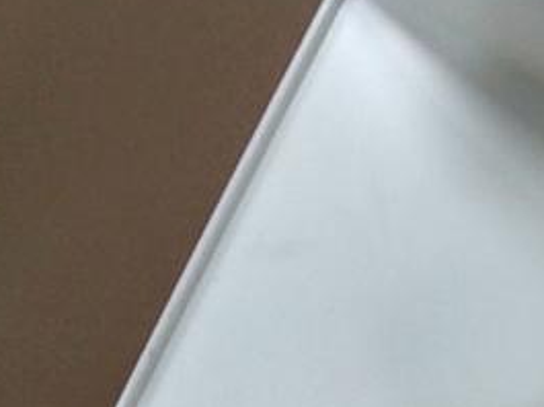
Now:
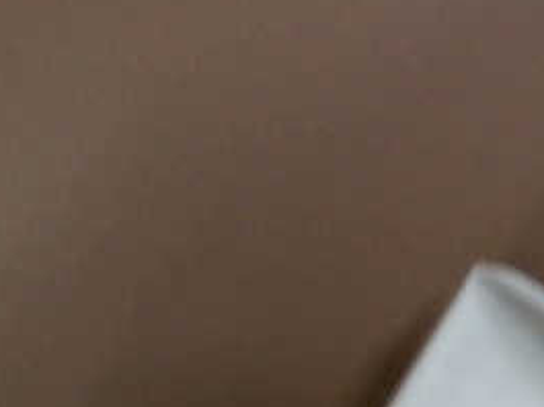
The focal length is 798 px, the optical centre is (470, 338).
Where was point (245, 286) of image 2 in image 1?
[81, 142]
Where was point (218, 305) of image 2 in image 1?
[44, 170]
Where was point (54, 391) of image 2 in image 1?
out of view
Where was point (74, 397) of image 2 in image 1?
out of view
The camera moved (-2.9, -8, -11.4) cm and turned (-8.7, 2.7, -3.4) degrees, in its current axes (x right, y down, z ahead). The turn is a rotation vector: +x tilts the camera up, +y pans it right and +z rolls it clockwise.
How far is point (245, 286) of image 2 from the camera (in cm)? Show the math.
Same point in image 1: (81, 142)
Lens distortion: small
Without the rotation = (81, 142) rotated by (8.7, -2.7, 3.4) degrees = (28, -26)
Shift in y = -26 − 286 = -312 px
Pixels from centre = -26 − 338 = -364 px
Depth = (focal length × move down − pixels from centre × move ahead) ÷ shift = (798 × (-8) − (-364) × (-11.4)) ÷ (-312) = (-6384 − 4149.6) ÷ (-312) = -10533.6 ÷ (-312) = 33.8 cm
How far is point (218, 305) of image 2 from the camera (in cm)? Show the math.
Same point in image 1: (44, 170)
Lens distortion: small
Without the rotation = (44, 170) rotated by (8.7, -2.7, 3.4) degrees = (-13, 3)
Shift in y = 3 − 305 = -302 px
Pixels from centre = 3 − 338 = -335 px
Depth = (focal length × move down − pixels from centre × move ahead) ÷ shift = (798 × (-8) − (-335) × (-11.4)) ÷ (-302) = (-6384 − 3819) ÷ (-302) = -10203 ÷ (-302) = 33.8 cm
